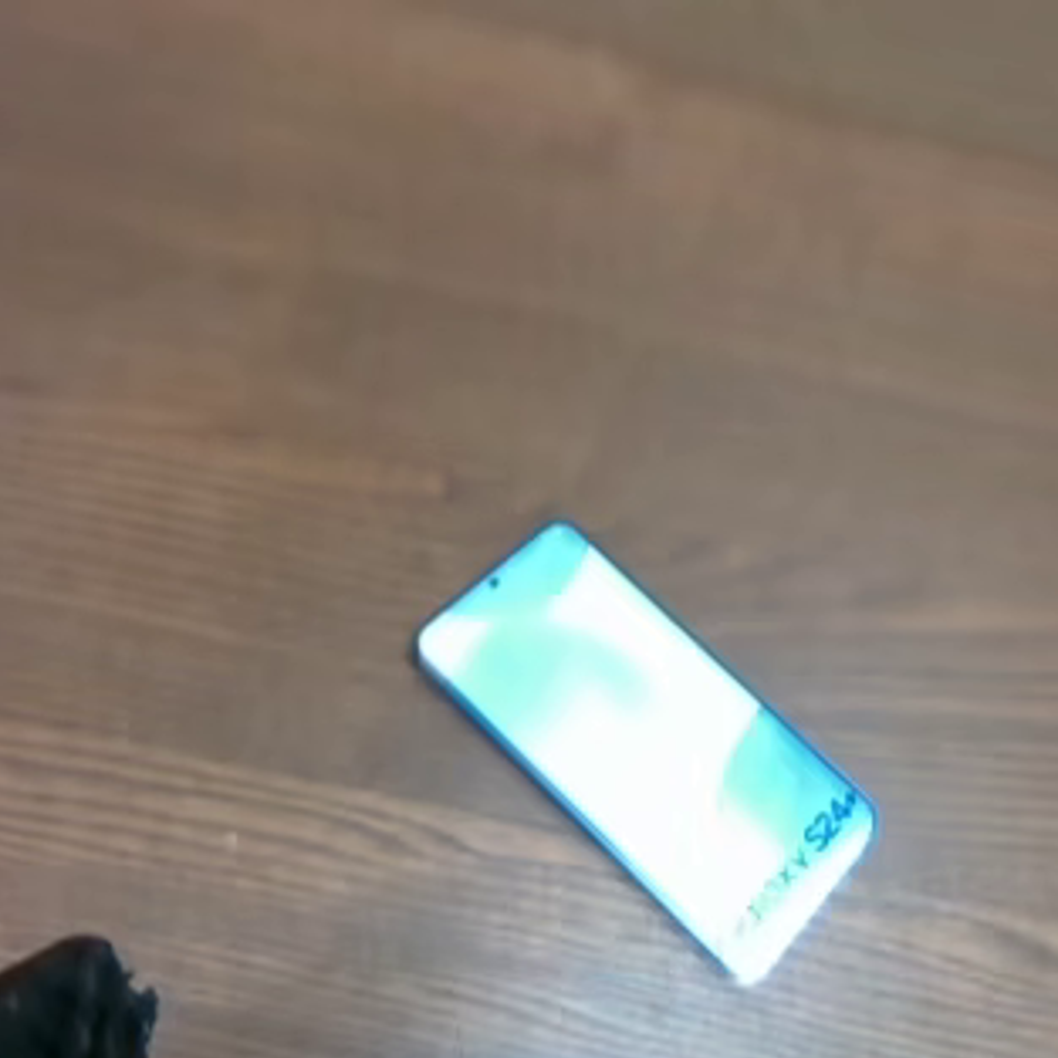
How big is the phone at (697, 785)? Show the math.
Physical size: about 15.6 cm
Opposite edges: (488, 576), (816, 904)
Size in the image = sqrt((816 - 488)^2 + (904 - 576)^2) = 464 px
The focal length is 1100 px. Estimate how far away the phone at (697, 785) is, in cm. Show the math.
Depth = focal length * physical size / size in the image = 1100 * 15.6 / 464 = 37.0 cm
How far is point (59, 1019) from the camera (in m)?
0.085
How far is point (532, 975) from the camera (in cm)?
33.8
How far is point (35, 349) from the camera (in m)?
0.399
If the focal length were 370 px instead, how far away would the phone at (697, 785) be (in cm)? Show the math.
Depth = focal length * physical size / size in the image = 370 * 15.6 / 464 = 12.4 cm
